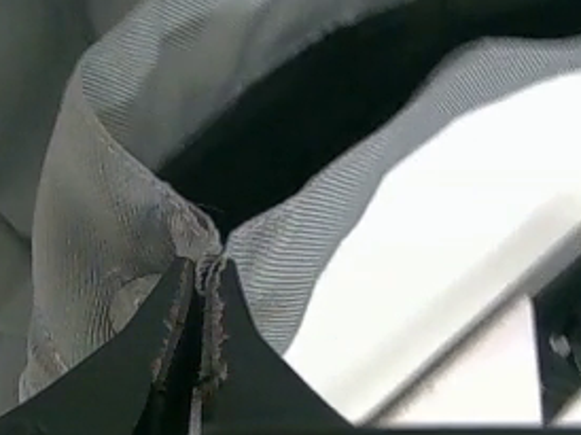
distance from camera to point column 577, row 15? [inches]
Roughly 11.2in.
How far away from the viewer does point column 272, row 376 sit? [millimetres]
I'd estimate 92mm.
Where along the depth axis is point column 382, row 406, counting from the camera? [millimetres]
The camera is 497mm from point column 382, row 406.
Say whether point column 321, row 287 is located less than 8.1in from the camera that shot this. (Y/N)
N.
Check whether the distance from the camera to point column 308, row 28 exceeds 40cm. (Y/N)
N.
